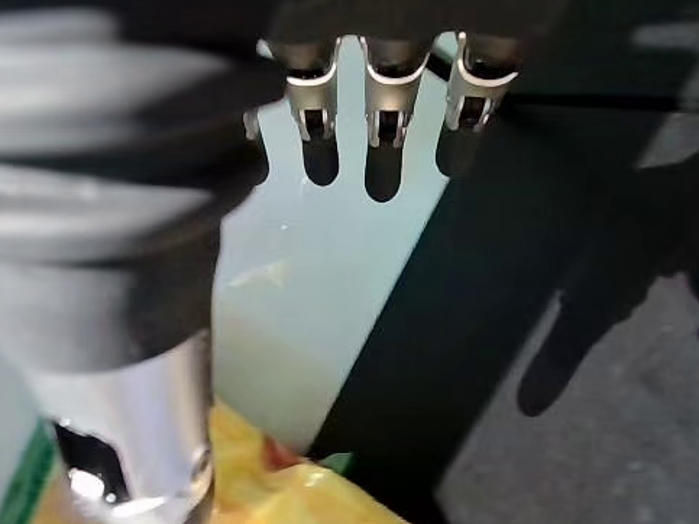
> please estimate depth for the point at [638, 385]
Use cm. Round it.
about 18 cm
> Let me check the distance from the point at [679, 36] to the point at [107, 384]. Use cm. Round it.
about 27 cm
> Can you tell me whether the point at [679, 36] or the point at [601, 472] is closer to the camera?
the point at [601, 472]
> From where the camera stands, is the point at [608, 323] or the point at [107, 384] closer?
the point at [107, 384]
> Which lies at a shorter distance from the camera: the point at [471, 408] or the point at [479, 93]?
the point at [479, 93]
